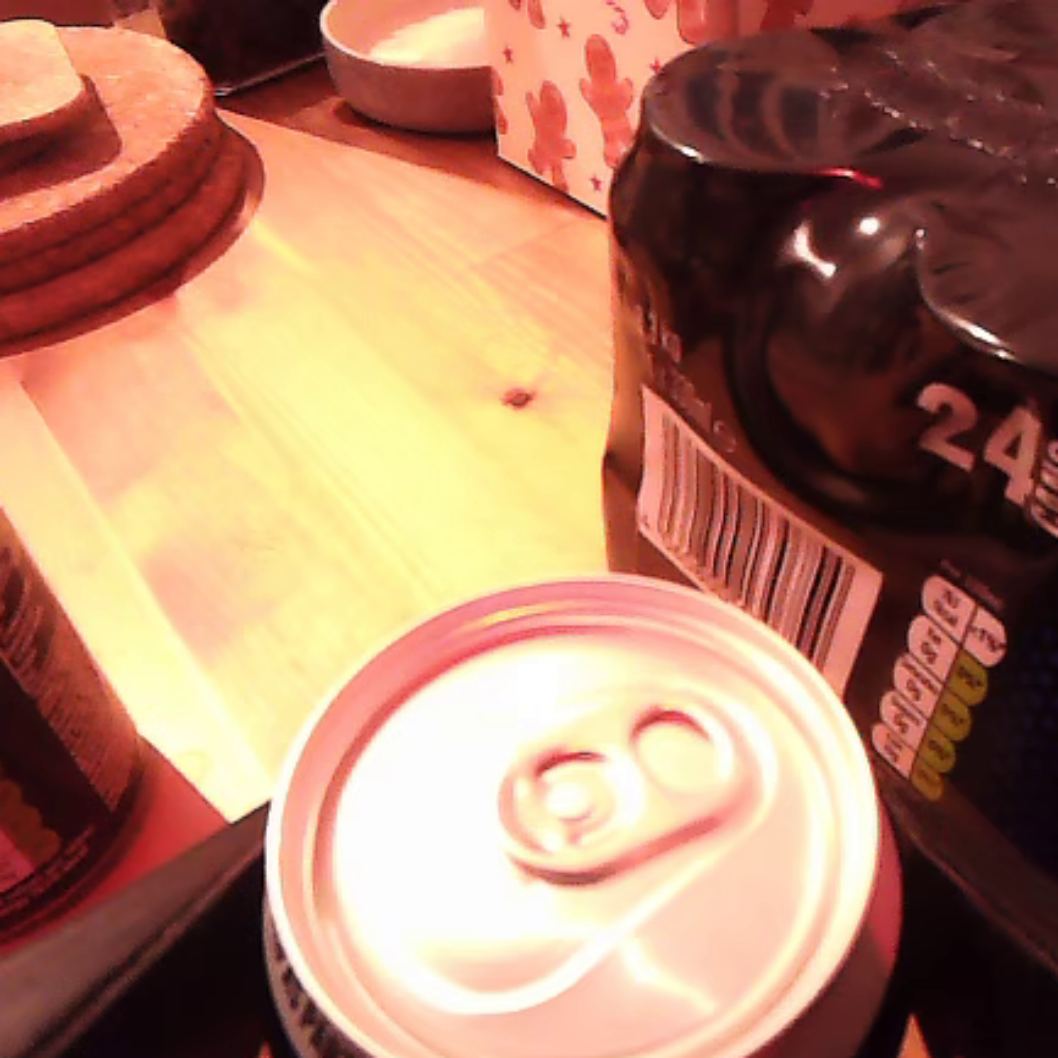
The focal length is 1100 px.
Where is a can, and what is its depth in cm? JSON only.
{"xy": [582, 866], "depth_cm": 9.1}
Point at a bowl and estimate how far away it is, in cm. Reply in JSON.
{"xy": [392, 37], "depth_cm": 48.3}
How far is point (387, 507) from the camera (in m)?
0.298
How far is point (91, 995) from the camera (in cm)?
8.5
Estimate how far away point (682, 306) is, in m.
0.185
